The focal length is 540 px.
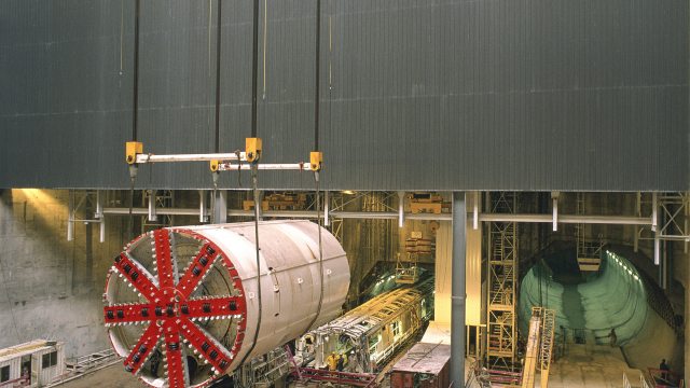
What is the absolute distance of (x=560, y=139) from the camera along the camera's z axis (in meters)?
16.5

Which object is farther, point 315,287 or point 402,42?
point 402,42

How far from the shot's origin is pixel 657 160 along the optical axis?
51.5 feet

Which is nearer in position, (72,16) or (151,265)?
(151,265)

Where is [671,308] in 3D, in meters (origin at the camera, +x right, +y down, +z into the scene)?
(13.96, 4.92, 23.03)

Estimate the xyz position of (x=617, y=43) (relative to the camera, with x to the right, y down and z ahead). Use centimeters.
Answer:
(814, -450, 1608)

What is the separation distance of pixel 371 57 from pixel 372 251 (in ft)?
52.7

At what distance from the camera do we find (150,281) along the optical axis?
10016 mm

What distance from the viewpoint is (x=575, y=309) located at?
34469 millimetres

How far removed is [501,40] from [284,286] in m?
11.1

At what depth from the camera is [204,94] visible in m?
20.4

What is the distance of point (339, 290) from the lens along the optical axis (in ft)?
43.4

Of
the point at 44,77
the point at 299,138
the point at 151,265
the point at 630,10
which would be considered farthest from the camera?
the point at 44,77

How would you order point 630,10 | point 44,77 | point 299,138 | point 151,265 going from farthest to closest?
point 44,77, point 299,138, point 630,10, point 151,265

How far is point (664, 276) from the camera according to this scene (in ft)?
63.1

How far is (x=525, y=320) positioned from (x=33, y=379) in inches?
974

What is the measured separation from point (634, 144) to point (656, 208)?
2.05 meters

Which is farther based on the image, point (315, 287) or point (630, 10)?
point (630, 10)

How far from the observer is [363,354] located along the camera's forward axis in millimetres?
19172

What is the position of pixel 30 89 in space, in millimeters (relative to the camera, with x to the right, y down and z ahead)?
(-13301, -4403, 22766)

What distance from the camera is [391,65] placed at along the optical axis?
18.1 metres

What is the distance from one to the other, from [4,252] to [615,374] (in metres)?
25.7

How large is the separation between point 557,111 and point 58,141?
19.2m
